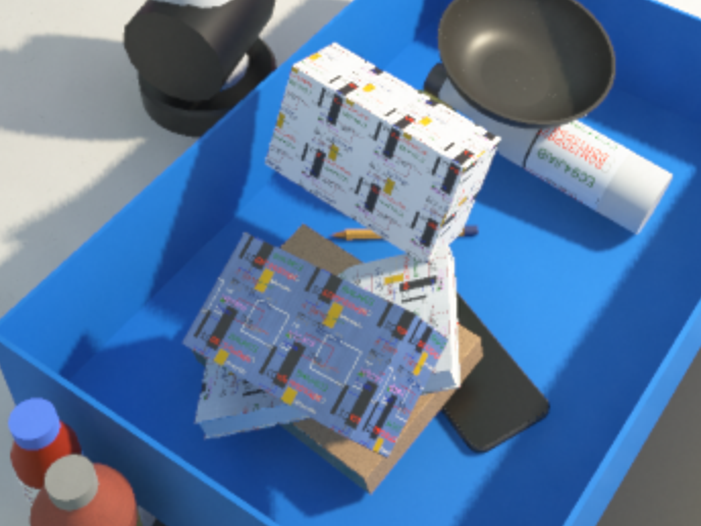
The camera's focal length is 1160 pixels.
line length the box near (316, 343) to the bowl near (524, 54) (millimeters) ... 382
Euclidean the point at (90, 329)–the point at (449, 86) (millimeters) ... 378
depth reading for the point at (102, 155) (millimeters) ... 1082
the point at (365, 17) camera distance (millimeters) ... 1063
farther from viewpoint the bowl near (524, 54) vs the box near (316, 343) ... bowl
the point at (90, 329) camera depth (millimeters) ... 920
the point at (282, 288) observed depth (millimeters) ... 817
